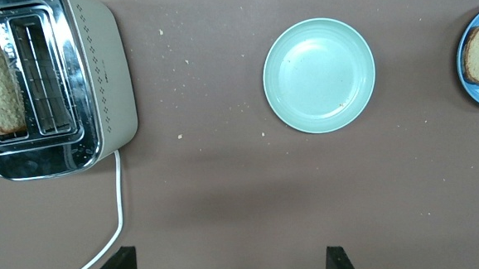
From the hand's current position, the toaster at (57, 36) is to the left.
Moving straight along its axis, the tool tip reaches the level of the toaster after 221 millimetres.
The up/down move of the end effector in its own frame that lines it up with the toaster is 154 millimetres up.
